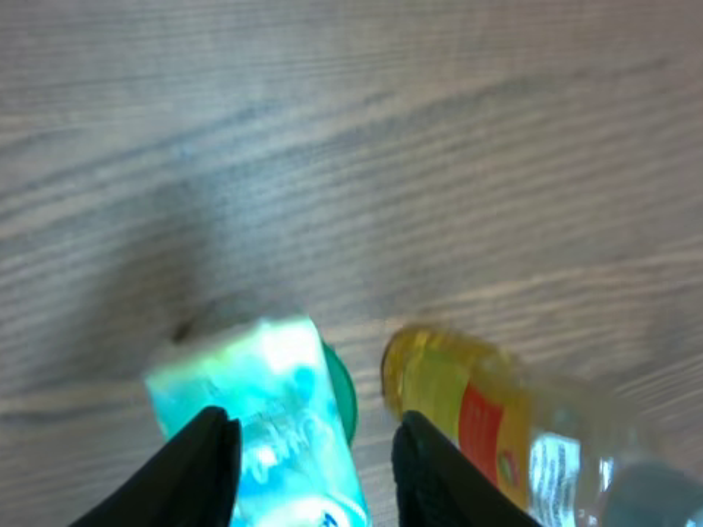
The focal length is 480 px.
Question: Tell me the distance from the camera to point (384,327). Tell me briefly.
Answer: It's 26.7 cm away.

Question: Estimate how far point (318,210) lies from point (648,507) in the physical scene. Tell me briefly.
Answer: roughly 17.9 cm

Question: Find out if point (262,438) is farther than 5 cm from the camera
(yes/no)
Answer: Yes.

Question: Range to point (662,152)? Tell me briefly.
Answer: Approximately 32.4 cm.

Question: How far is point (262,438) located from point (384,327)? Tell me briefly.
Answer: Around 14.4 cm.

Question: Are the camera and point (648,507) separated by more than 7 cm? (yes/no)
Answer: Yes.

